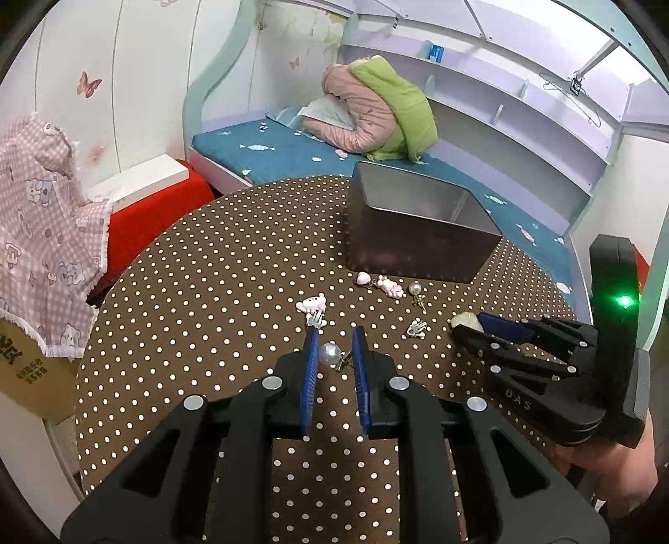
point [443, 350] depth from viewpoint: 7.5 inches.
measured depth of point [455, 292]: 9.4 inches.
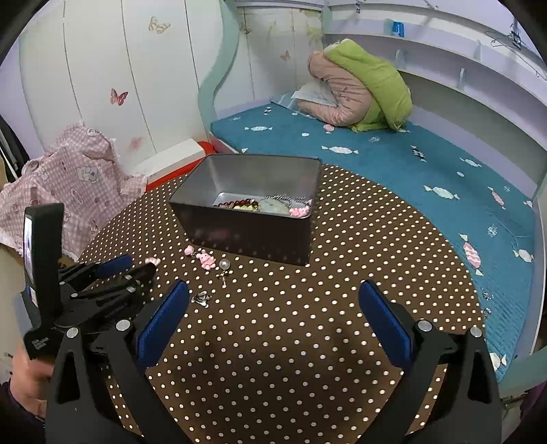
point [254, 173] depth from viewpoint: 10.1 inches.
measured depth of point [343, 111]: 39.1 inches.
